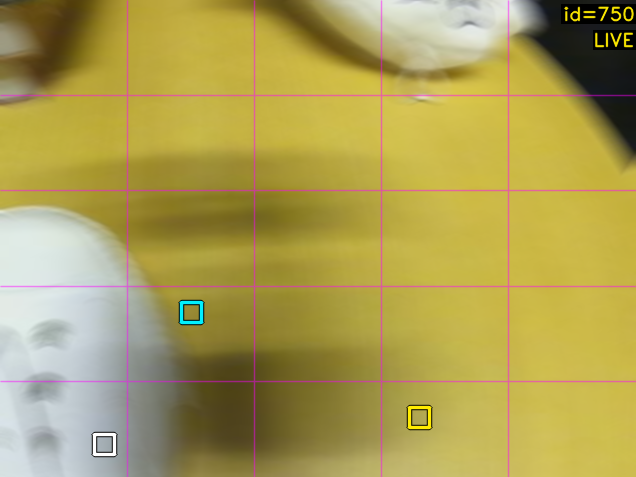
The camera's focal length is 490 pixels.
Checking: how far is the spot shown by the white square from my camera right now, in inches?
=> roughly 4.3 inches
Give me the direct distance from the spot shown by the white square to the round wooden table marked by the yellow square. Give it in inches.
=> roughly 4.4 inches
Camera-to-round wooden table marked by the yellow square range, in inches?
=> roughly 6.6 inches
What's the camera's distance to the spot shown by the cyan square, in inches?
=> roughly 7.2 inches
